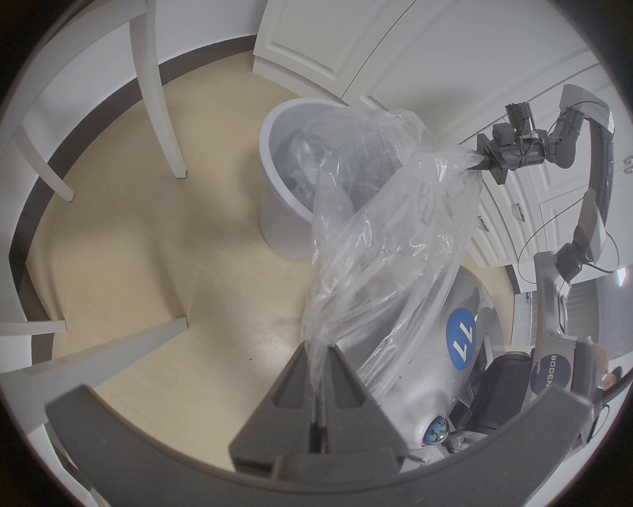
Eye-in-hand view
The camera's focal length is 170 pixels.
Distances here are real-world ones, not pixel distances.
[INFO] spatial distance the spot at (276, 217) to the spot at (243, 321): 0.23 meters.
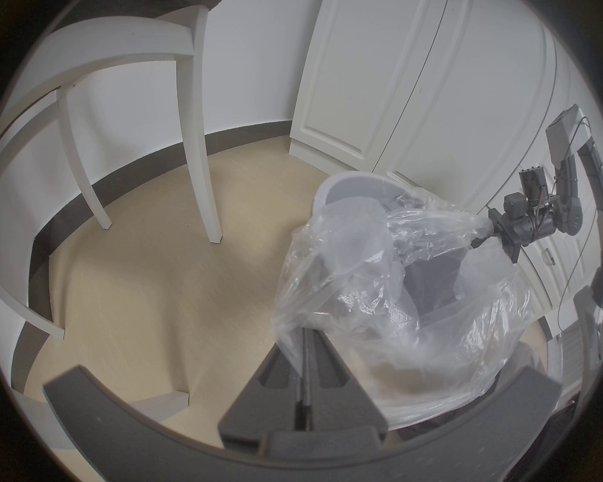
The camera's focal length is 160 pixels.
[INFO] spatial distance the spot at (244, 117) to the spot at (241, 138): 0.10 meters.
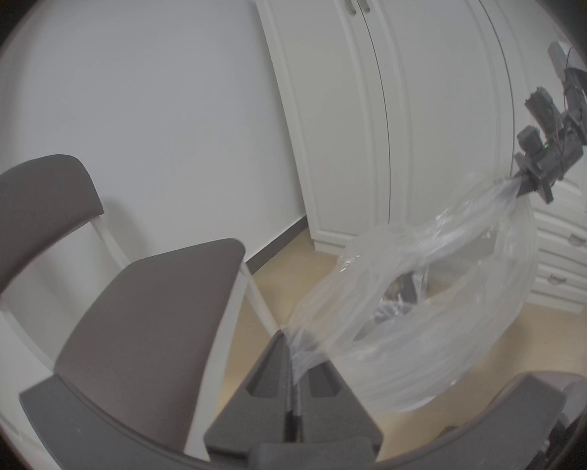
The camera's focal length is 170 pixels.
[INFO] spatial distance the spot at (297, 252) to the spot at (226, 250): 0.74 meters.
